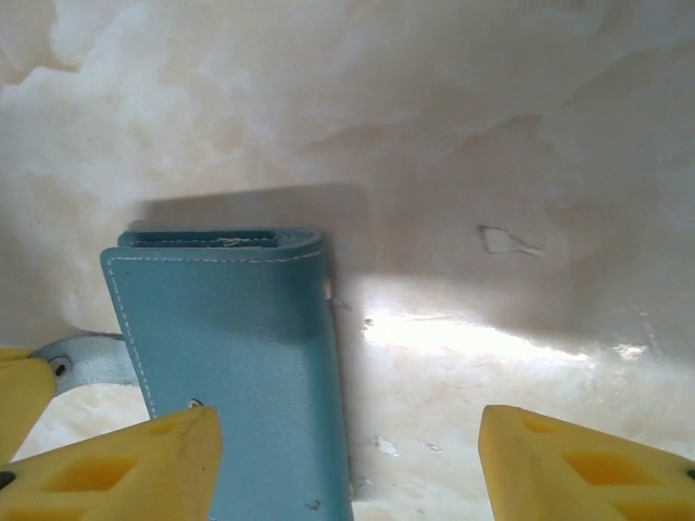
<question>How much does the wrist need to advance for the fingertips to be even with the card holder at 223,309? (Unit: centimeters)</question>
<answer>Close to 3.2 centimeters.</answer>
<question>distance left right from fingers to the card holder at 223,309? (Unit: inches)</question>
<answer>Looks like 1.4 inches to the left.</answer>
